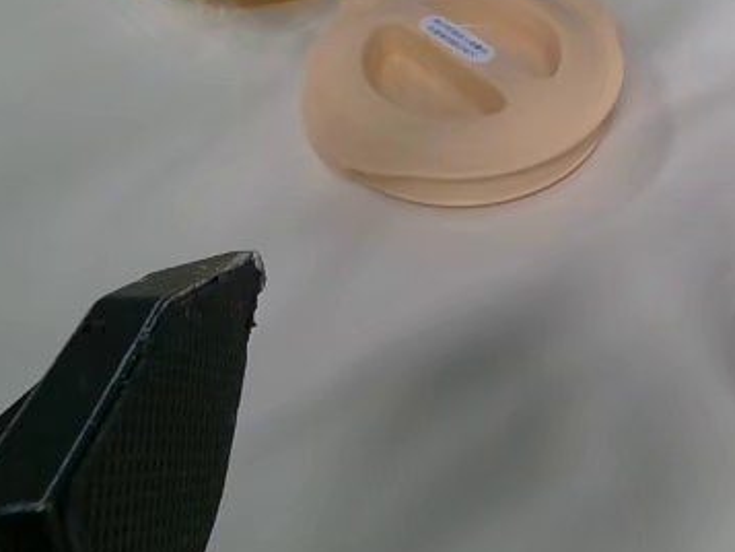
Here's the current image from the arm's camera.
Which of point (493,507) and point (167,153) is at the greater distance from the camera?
It's point (167,153).
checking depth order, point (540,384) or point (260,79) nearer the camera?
Point (540,384) is closer.
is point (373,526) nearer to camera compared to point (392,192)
Yes.
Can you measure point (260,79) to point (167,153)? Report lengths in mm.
It's about 54 mm.
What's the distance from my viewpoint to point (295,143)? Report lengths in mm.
Somewhere near 335 mm.
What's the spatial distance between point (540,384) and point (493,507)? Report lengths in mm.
Looks like 42 mm.
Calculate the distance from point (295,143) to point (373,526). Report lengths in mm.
Around 166 mm, point to point.
